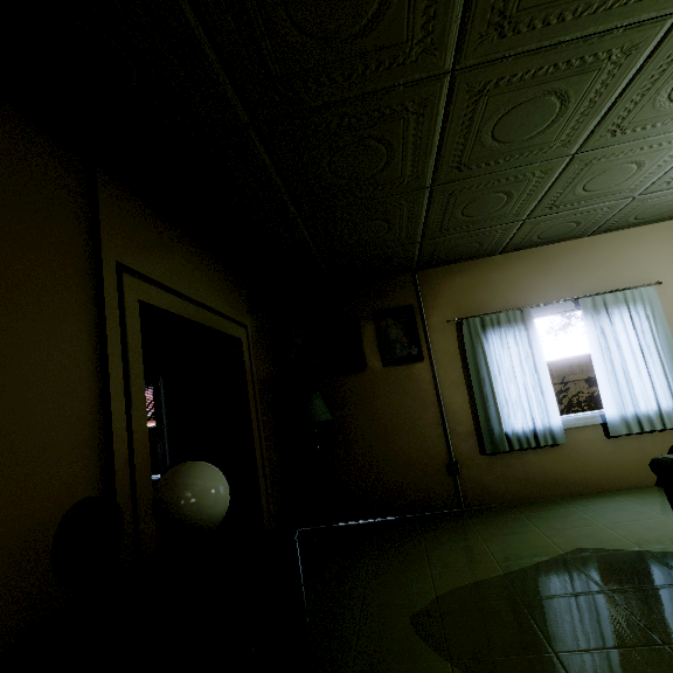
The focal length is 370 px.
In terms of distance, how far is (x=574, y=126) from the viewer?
236 centimetres

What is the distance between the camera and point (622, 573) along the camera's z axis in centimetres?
239

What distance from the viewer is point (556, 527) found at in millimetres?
3245

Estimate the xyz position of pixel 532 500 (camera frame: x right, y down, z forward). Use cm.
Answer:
(214, 180, 404)

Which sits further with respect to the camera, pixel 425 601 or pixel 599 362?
pixel 599 362

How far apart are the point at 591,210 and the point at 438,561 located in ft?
11.6

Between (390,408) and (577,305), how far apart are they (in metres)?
2.44

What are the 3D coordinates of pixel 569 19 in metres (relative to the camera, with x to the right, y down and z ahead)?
(1.00, -1.36, 1.64)

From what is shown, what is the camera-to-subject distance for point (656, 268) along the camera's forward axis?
13.9ft

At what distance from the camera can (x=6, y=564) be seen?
48.1 inches

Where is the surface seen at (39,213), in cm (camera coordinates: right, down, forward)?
(-128, -53, 163)

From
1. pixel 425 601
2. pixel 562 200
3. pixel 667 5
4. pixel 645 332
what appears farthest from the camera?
pixel 645 332

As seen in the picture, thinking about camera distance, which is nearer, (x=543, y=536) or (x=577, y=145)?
(x=577, y=145)

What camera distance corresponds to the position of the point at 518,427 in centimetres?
413

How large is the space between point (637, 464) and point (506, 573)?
2.43 meters

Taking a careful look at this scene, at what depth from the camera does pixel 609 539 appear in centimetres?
288

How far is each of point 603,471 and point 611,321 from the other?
5.35 feet

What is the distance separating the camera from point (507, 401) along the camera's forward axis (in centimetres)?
421

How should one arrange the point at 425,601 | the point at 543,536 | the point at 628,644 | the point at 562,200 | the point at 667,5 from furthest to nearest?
the point at 562,200, the point at 543,536, the point at 425,601, the point at 628,644, the point at 667,5

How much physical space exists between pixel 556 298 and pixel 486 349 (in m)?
1.01

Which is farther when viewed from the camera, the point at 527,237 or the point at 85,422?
the point at 527,237

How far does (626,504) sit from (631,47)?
368 cm

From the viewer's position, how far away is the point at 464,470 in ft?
13.8
